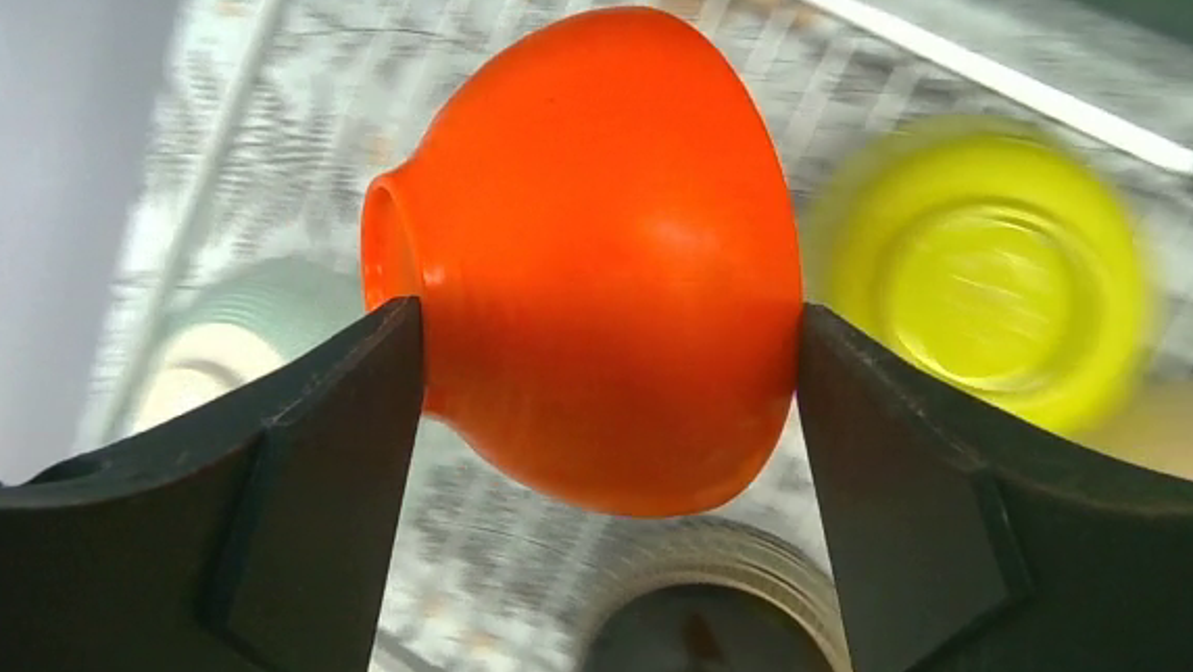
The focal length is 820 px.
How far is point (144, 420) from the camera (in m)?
0.296
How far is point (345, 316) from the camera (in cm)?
31.8
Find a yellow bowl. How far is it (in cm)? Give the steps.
Location: (962, 241)
Endpoints: (848, 163), (1142, 357)
Size in the image = sqrt((1142 - 848)^2 + (357 - 163)^2) = 352 px
Physical size ≈ 10.1 cm
Distance from the camera = focal length * physical size / size in the image = 820 * 10.1 / 352 = 23.5 cm
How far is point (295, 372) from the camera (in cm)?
10.7
